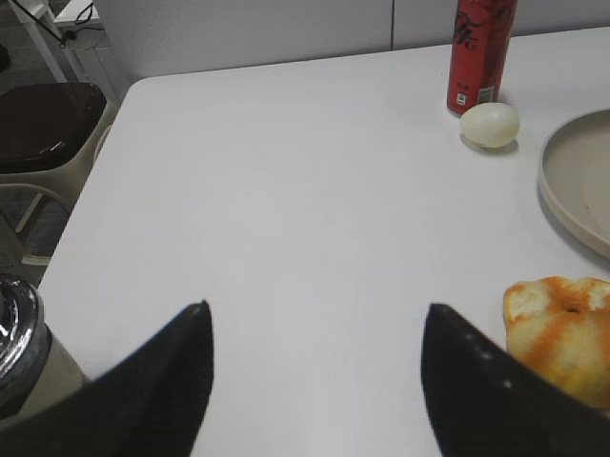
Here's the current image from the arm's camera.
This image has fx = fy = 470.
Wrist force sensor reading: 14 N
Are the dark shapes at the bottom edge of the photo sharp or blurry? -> Blurry
Could you estimate how far the point at 43,128 is from the camera? -> I'd say 101.1 cm.
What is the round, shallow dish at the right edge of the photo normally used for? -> It is normally used for holding or serving food.
is point 238,415 more distant from the lens than point 342,144
Reply YES or NO. -> NO
If I'm looking through this camera, how far away is point 13,186? -> Estimated at 100.4 cm.
What is the direct line distance between the point at 43,128 and point 13,186? -> Estimated: 13.8 cm.
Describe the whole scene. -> A mostly empty white tabletop fills the view. On its right side are a red cylindrical object, a small pale rounded object, part of a round light-coloured dish and a golden-brown and cream item that looks like bread. Two dark, blurry shapes rise from the bottom edge, and some dark and beige objects are visible off the table to the left.
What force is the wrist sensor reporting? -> The wrist sensor is reporting a force of 14 N.
